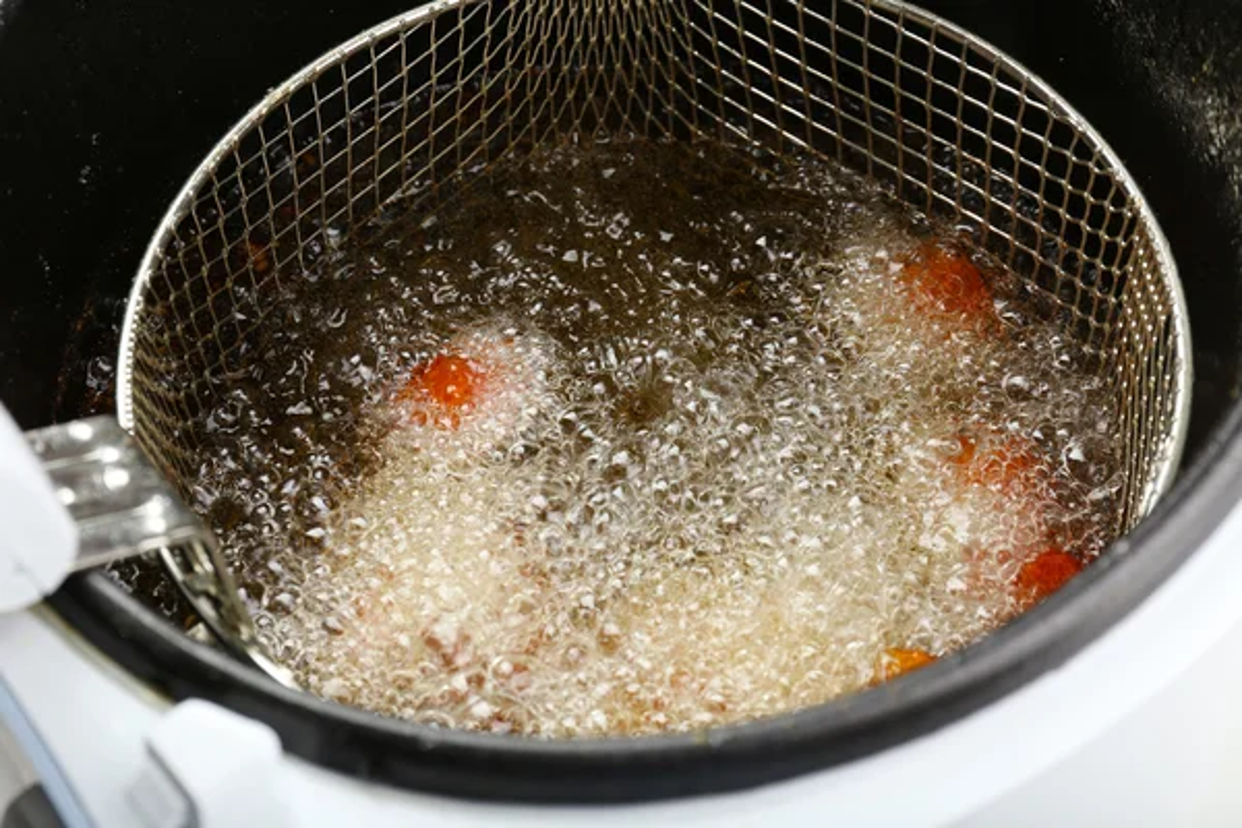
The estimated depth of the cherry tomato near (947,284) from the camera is 18 in.
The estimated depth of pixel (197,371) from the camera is 18 in.
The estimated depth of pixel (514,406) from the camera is 18 in.
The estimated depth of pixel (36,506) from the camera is 13 in.
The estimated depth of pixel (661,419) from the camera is 18 in.
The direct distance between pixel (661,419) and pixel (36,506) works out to 6 in.
